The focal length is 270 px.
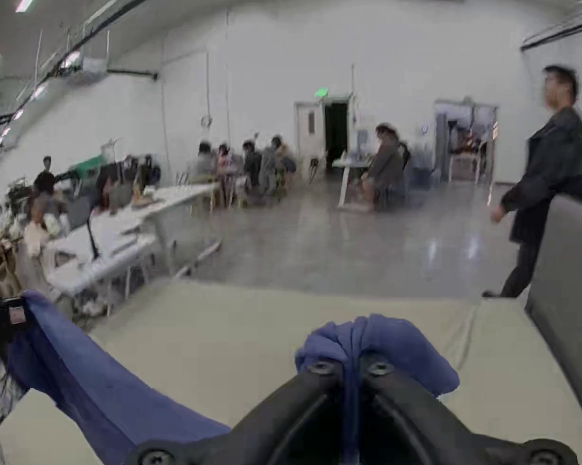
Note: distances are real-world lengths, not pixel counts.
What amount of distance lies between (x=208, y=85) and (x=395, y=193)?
6.122m

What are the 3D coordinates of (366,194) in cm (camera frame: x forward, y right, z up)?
(390.4, 112.7, 57.7)

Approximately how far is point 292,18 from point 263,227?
5791 millimetres

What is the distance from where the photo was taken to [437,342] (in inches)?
31.97

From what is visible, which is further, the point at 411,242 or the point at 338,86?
the point at 338,86

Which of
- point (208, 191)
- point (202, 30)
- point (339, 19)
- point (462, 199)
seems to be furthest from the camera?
point (202, 30)

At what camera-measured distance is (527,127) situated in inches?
182.71

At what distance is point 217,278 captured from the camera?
254.4 cm

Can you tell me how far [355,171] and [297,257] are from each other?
2131 mm

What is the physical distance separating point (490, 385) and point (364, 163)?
11.989 ft

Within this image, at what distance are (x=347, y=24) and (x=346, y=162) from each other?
4.330m

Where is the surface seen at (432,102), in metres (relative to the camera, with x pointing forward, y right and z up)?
(5.383, 3.277, 3.221)

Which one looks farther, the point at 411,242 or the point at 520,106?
the point at 520,106

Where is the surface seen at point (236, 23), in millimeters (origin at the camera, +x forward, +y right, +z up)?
(6097, -1836, 5765)

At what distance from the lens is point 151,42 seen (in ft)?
22.840

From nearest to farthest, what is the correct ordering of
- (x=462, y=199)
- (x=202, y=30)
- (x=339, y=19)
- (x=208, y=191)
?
(x=208, y=191), (x=462, y=199), (x=339, y=19), (x=202, y=30)

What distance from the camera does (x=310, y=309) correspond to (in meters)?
1.140

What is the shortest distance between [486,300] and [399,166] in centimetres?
303.0

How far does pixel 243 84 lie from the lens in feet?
21.973

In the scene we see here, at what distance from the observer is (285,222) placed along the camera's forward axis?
400.3 centimetres

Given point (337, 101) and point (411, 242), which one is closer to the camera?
point (411, 242)

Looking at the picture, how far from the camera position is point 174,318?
1.163m

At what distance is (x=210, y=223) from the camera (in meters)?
4.293
